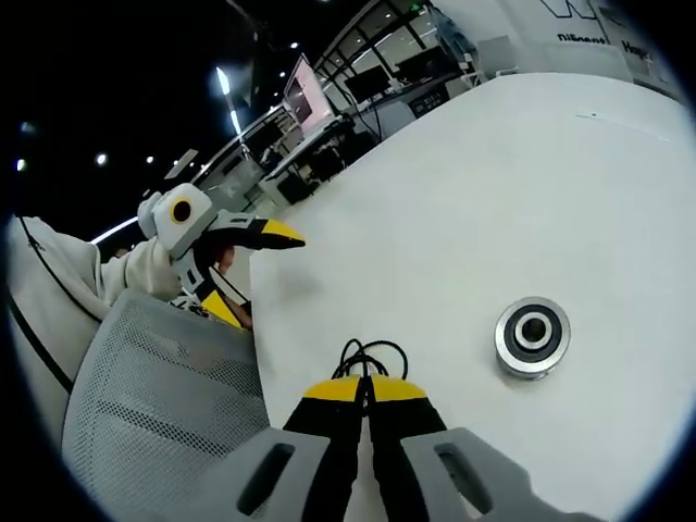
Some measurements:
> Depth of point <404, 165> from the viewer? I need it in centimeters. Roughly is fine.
35 centimeters
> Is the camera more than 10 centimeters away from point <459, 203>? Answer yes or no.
Yes
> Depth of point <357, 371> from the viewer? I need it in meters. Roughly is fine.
0.15 meters
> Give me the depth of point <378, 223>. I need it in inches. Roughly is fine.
10 inches
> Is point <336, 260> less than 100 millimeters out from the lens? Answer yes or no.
No
